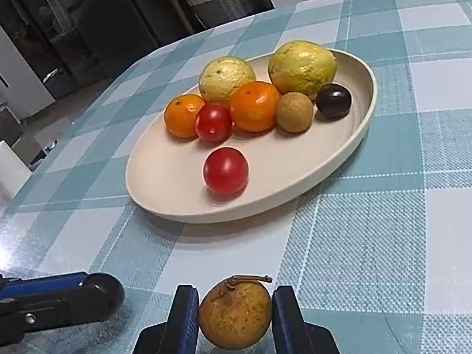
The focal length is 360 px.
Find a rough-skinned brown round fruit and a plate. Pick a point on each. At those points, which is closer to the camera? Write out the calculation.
Rough-skinned brown round fruit: pixel (234, 316), depth ≈ 10.9 cm
Plate: pixel (166, 166), depth ≈ 29.1 cm
Depths: 10.9 < 29.1
Answer: rough-skinned brown round fruit
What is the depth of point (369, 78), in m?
0.220
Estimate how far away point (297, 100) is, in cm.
23.1
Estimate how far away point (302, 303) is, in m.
0.163
